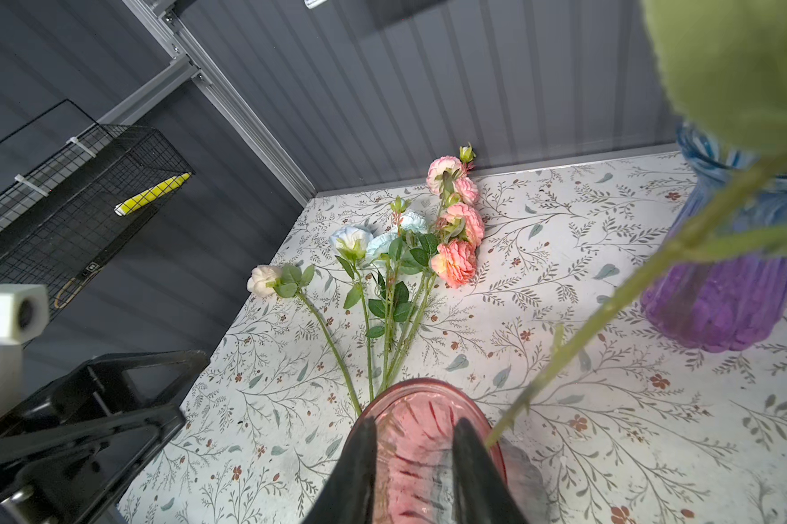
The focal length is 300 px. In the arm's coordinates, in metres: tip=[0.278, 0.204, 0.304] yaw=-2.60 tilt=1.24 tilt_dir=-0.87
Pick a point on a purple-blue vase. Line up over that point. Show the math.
Purple-blue vase: pixel (716, 306)
Where the gripper would land: (535, 517)
Error right in the image ≈ 0.195 m
Error up in the image ≈ 0.123 m
Image right, in the arm's axes = (cos(yaw), sin(yaw)) = (cos(-2.60), sin(-2.60)) = (-0.857, -0.516)
Image up, in the arm's axes = (-sin(yaw), cos(yaw)) = (0.516, -0.857)
Move = error right × image right + error up × image up = 0.195 × (-0.857, -0.516) + 0.123 × (0.516, -0.857) = (-0.104, -0.206) m
Goal = tip + move = (0.278, 0.204) + (-0.104, -0.206) = (0.174, -0.002) m
Length of the move = √((-0.104)² + (-0.206)²) = 0.231 m
Lined up already (within 0.02 m)? 0.231 ≥ 0.02, so no
